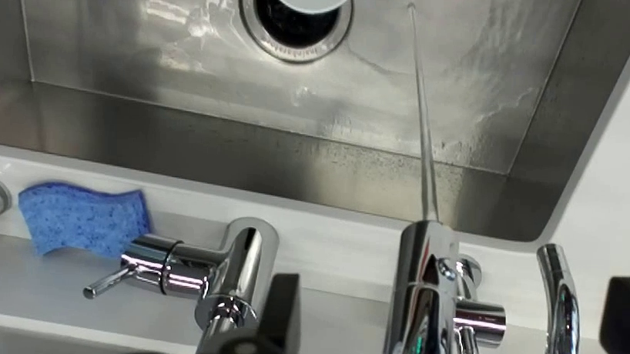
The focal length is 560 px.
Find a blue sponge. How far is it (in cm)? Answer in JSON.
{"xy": [77, 217], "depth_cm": 52.2}
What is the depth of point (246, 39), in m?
0.622
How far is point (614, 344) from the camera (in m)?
0.152
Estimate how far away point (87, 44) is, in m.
0.631
